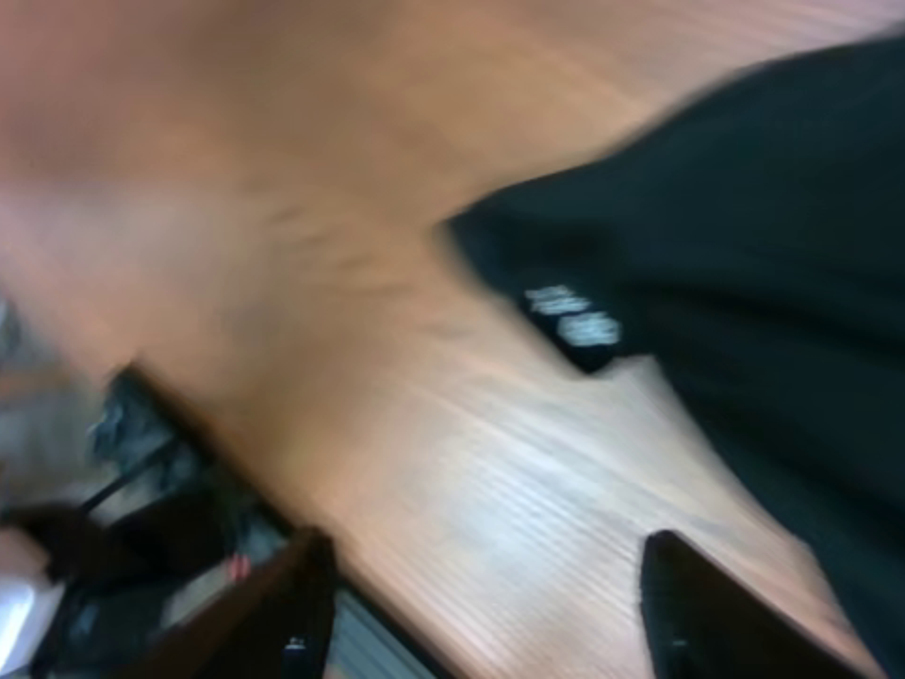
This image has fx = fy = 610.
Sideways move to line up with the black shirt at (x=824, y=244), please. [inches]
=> 5.6 in right
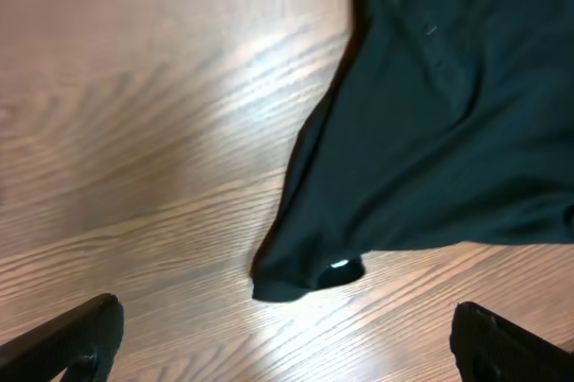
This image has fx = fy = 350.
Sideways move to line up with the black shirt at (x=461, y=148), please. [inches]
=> 7.2 in right
